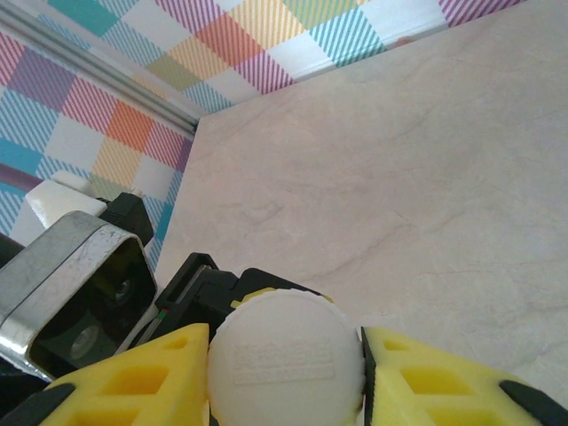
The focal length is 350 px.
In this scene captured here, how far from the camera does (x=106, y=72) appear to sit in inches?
28.16

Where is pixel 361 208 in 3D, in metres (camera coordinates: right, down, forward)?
(0.105, -0.008, 0.446)

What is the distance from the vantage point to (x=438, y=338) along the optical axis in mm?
338

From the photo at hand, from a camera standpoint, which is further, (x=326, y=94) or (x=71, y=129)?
(x=71, y=129)

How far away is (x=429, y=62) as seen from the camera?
17.74 inches

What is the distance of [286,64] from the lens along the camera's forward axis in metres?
0.598

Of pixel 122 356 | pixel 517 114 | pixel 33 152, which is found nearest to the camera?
pixel 122 356

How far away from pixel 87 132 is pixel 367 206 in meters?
0.589

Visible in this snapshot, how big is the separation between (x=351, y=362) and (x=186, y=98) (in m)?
0.782

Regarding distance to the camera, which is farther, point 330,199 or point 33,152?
point 33,152

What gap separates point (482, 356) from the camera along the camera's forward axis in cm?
31.0

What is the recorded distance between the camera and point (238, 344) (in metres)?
0.082

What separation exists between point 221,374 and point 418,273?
0.335 metres

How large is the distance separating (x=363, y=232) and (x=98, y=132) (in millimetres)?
592

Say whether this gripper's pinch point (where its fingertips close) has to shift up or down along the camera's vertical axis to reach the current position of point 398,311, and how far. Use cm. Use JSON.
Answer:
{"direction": "down", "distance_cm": 7.0}

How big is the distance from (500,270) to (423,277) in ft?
0.235

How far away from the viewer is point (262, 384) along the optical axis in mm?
78

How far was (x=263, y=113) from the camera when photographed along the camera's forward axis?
0.661 m

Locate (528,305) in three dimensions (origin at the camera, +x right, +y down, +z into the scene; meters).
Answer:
(0.216, 0.080, 0.301)

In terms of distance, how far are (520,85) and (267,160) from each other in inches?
14.45

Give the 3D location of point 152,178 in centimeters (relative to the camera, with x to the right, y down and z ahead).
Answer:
(-29.6, -8.2, 80.6)

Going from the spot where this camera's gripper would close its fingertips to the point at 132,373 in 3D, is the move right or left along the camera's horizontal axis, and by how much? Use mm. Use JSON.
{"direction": "left", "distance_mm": 31}

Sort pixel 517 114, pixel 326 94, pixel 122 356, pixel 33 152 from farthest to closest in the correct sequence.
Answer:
pixel 33 152 > pixel 326 94 > pixel 517 114 > pixel 122 356

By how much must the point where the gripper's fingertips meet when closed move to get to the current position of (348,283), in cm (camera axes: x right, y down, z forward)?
(8.2, 4.9, 33.1)

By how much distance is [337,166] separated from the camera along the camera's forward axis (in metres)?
0.496

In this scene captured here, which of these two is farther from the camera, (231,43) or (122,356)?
(231,43)

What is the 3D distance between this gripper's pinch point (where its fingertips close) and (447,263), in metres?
0.314
